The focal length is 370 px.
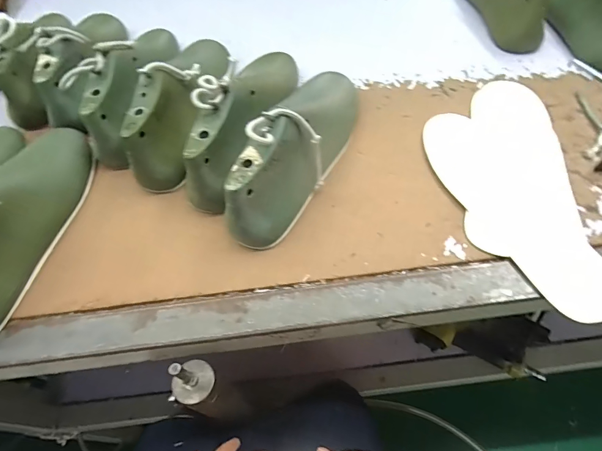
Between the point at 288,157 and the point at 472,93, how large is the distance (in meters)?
0.277

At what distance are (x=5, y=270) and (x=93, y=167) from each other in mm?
157

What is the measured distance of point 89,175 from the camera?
44.2 cm

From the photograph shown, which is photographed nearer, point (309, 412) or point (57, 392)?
point (309, 412)

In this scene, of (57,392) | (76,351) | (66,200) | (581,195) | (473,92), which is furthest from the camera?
(57,392)

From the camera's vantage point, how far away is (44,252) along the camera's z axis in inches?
14.94

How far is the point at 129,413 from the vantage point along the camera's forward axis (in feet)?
2.153

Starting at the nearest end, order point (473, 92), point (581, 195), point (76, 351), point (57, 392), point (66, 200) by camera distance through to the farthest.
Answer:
point (76, 351) < point (581, 195) < point (66, 200) < point (473, 92) < point (57, 392)

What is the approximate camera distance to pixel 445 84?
0.488 metres

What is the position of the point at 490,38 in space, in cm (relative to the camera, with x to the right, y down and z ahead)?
(26.4, -26.1, 52.0)

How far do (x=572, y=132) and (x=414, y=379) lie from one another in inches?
17.58

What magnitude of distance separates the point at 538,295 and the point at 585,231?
9.1 cm

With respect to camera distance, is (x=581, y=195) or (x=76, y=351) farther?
(x=581, y=195)

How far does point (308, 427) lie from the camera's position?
468 mm

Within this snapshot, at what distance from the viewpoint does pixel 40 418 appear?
24.31 inches

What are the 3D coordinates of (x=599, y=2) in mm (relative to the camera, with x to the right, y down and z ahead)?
(380, -285, 474)

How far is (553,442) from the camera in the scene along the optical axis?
0.882 metres

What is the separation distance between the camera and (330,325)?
0.327 metres

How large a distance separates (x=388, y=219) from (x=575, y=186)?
0.192 m

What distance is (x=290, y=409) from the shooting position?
0.473m

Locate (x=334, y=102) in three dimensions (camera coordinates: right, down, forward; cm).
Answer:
(4.0, -14.9, 45.0)

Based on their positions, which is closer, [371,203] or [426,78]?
[371,203]

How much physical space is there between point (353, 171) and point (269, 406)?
1.014 feet
